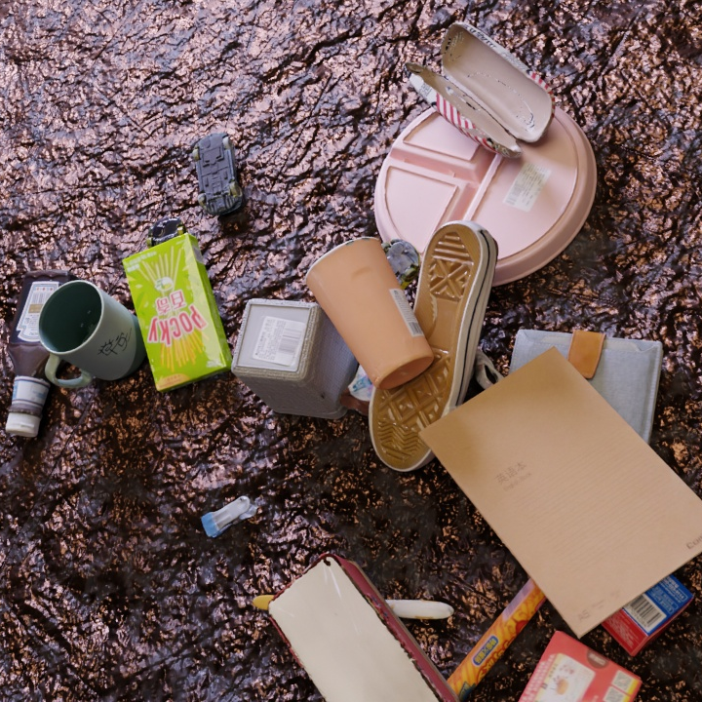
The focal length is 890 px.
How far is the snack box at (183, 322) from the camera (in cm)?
97.8
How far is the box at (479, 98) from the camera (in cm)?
89.6
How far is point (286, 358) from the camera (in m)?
0.83
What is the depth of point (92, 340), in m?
0.94
